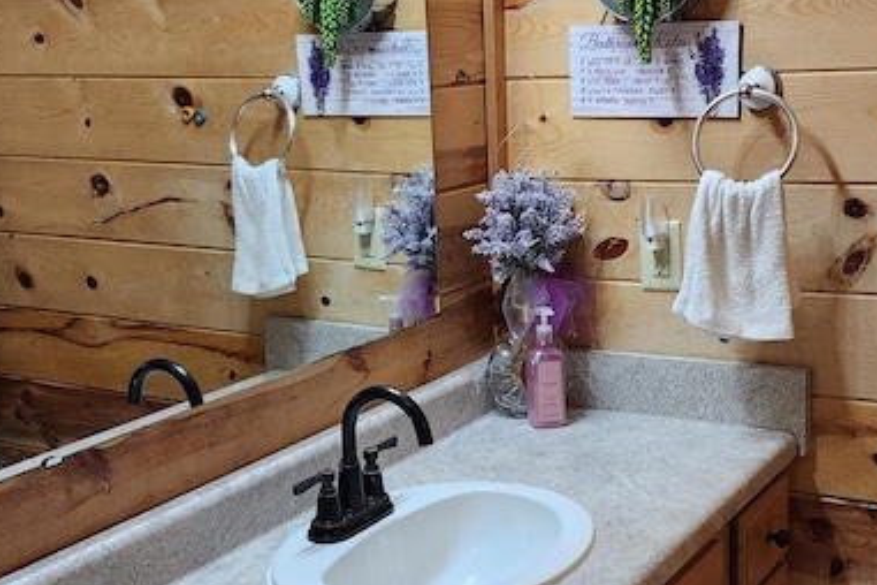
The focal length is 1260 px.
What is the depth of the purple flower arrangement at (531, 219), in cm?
200.8
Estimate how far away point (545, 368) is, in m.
2.031
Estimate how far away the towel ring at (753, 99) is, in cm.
190.5
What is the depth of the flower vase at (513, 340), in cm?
207.4
